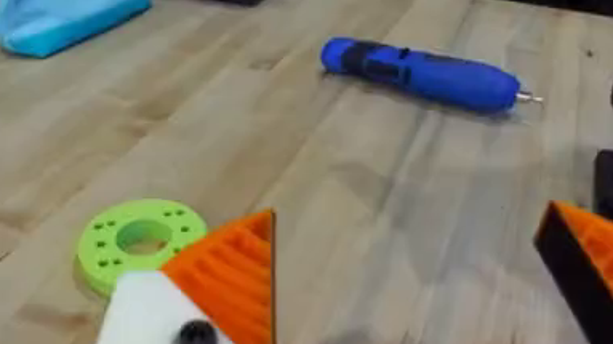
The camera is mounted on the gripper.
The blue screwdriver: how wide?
Around 1.8 inches across.

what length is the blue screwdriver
Approximately 9.0 inches.

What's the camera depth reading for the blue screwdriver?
22.8 inches, roughly.

